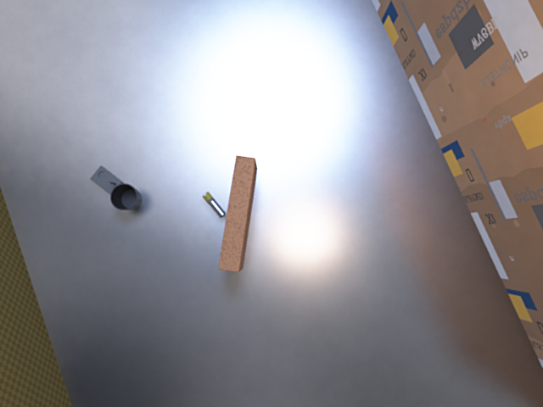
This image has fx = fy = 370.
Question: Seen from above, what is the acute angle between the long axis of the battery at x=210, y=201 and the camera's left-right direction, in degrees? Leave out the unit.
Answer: 50

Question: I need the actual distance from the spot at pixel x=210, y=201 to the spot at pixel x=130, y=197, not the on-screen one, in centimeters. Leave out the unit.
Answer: 19.0

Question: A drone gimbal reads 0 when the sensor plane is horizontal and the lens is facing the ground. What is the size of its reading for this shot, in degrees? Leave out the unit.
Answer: 6

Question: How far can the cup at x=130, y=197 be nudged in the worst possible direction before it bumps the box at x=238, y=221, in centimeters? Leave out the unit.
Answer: 20.8

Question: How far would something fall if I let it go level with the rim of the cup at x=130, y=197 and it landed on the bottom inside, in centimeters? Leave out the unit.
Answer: 4.4

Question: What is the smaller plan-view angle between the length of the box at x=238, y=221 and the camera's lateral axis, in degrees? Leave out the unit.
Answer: 82

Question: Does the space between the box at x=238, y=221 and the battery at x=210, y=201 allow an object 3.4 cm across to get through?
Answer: No

